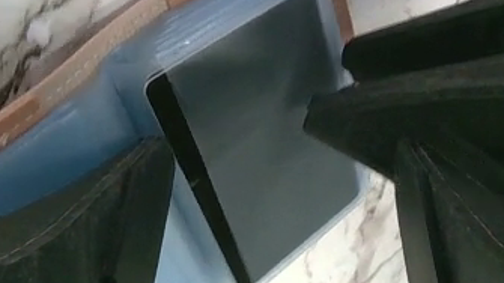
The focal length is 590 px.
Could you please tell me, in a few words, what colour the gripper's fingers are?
Black or very dark
Relative to the gripper, how far over to the left or right is the dark blue-grey credit card at (267, 124)? Answer in mm. Roughly is fine. Just the number. Use signs: + is right.
-5
how far do the fingers have to go forward to get to the dark blue-grey credit card at (267, 124)
Answer in mm. Roughly is fine. Just the number.
18
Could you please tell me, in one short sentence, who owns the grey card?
I'm sorry, but I can't tell who owns the card from this photo.
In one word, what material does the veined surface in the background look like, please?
Marble
